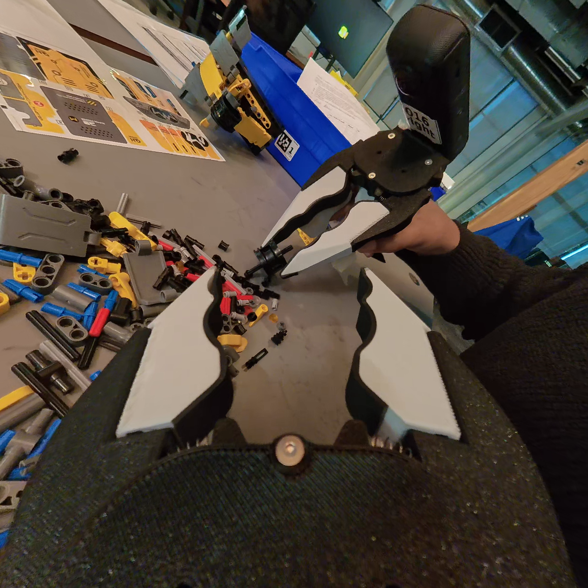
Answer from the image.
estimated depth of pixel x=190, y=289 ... 11.0 centimetres
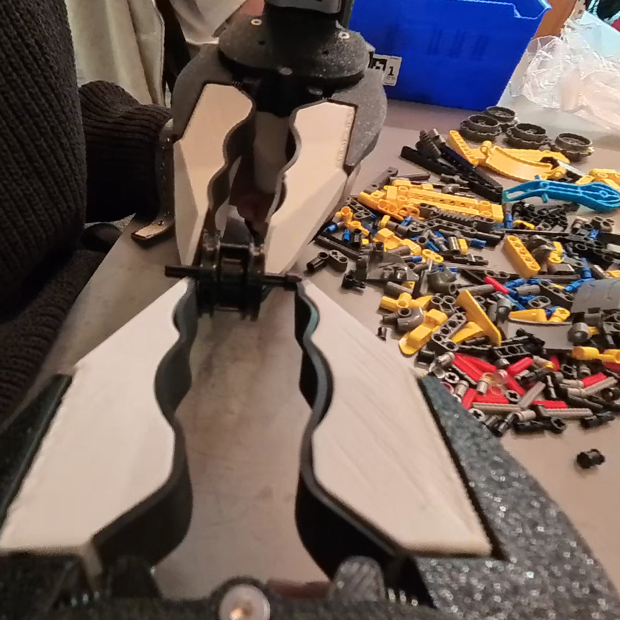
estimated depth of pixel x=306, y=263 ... 30.6 centimetres
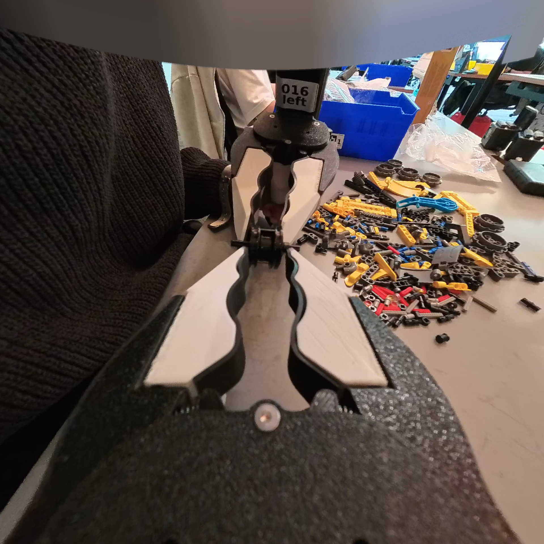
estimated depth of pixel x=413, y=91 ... 158.0 centimetres
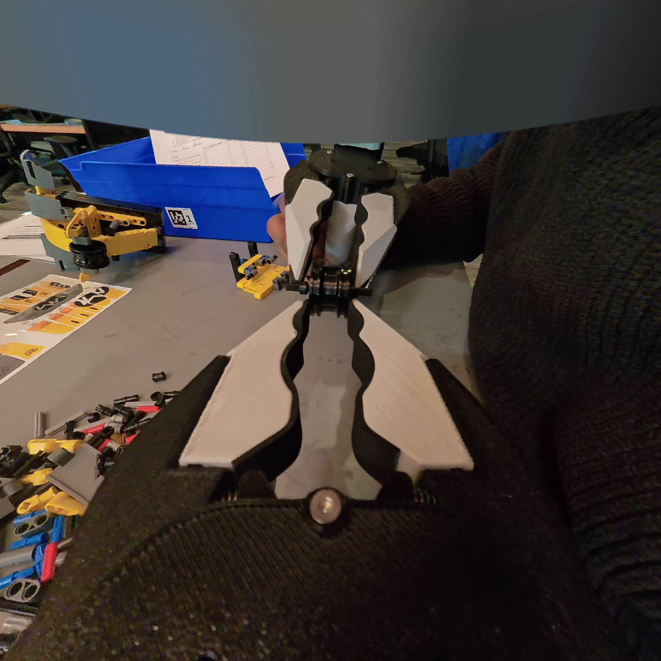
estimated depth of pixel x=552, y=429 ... 15.2 centimetres
